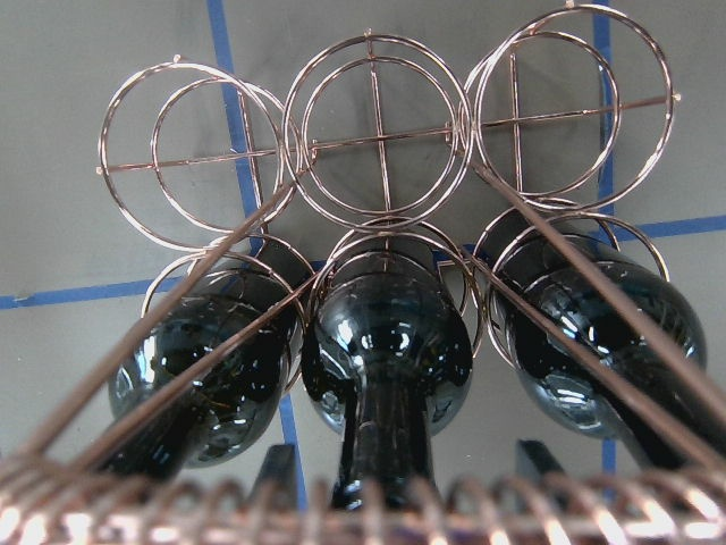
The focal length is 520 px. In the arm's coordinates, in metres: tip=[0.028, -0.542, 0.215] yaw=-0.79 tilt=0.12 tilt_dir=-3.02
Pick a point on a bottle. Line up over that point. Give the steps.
Bottle: at (381, 377)
Going straight down, the gripper lands at: (404, 297)
Offset right in the image ≈ -0.007 m
Offset up in the image ≈ 0.021 m (measured parallel to the ground, though from here the point appears below the landing spot)
Image right, in the arm's axes = (cos(yaw), sin(yaw)) = (cos(-0.79), sin(-0.79)) = (0.704, -0.710)
Image up, in the arm's axes = (-sin(yaw), cos(yaw)) = (0.710, 0.704)
Move = offset right × image right + offset up × image up = -0.007 × (0.704, -0.710) + 0.021 × (0.710, 0.704) = (0.010, 0.020) m
Target = tip + move = (0.028, -0.542) + (0.010, 0.020) = (0.038, -0.522) m
Distance to move = √(0.010² + 0.020²) = 0.022 m
Lined up to begin with (within 0.02 m)? 0.022 ≥ 0.02, so no
